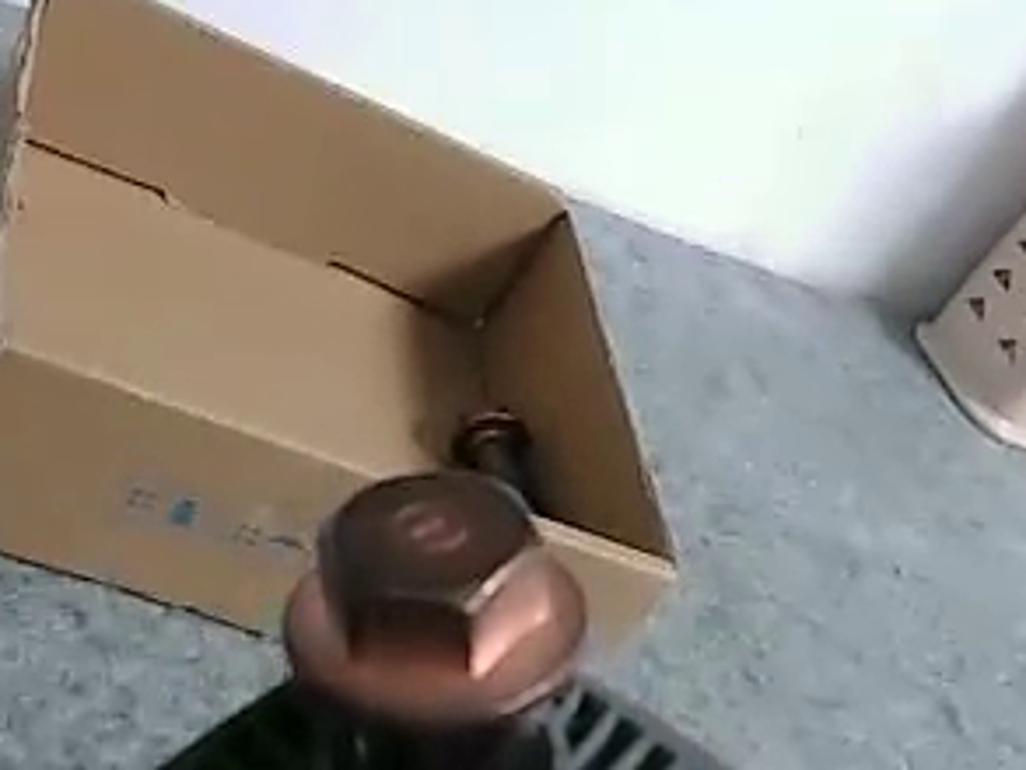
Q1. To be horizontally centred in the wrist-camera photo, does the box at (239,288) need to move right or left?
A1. right

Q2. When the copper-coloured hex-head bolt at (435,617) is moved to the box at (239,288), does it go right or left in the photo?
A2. left

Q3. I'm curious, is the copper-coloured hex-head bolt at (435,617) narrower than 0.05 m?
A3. yes

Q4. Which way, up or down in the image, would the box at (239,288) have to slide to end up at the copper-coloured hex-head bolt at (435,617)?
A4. down

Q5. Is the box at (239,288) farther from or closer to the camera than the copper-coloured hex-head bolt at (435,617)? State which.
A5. farther

